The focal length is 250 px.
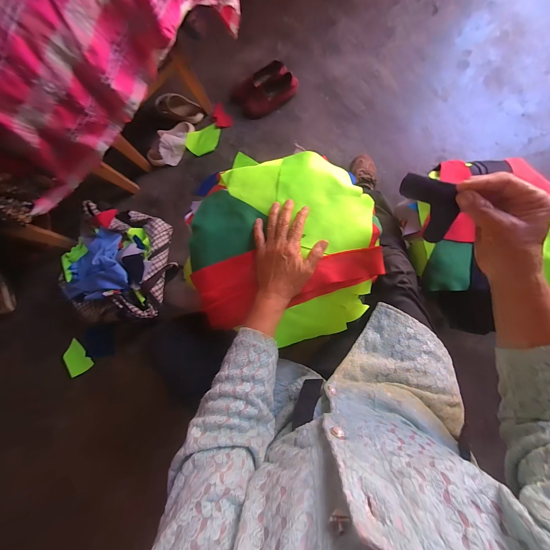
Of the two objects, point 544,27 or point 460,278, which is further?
point 544,27

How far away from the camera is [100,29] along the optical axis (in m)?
0.539

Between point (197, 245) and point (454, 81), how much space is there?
1100 mm

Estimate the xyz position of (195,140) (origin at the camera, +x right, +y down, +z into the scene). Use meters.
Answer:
(-0.320, -0.542, 0.991)

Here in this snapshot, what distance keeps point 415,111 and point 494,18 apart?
44.8 cm

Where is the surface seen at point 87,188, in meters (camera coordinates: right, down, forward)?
(-0.657, -0.305, 0.862)

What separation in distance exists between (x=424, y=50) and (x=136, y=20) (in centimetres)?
97.2

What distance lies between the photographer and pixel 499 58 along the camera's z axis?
88.1cm

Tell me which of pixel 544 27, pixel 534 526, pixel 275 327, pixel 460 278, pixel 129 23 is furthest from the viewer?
pixel 544 27

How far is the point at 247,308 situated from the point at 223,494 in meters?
0.246

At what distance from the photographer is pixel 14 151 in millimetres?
643

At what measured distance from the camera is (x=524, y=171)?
51.8 cm

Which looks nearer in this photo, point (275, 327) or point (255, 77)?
point (275, 327)

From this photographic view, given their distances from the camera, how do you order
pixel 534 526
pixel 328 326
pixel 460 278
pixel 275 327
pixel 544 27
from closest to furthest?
pixel 534 526, pixel 275 327, pixel 328 326, pixel 460 278, pixel 544 27

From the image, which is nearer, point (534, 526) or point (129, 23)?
point (534, 526)

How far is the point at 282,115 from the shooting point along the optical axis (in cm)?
95.0

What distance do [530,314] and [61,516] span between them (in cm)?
173.7

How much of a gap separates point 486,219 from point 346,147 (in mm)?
780

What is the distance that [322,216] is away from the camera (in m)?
0.412

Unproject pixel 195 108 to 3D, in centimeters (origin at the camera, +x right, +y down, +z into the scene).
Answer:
(-33.0, -69.1, 101.7)

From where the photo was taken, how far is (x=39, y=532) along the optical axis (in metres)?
0.987

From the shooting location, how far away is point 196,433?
0.292 meters

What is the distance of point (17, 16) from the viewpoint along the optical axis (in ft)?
1.495
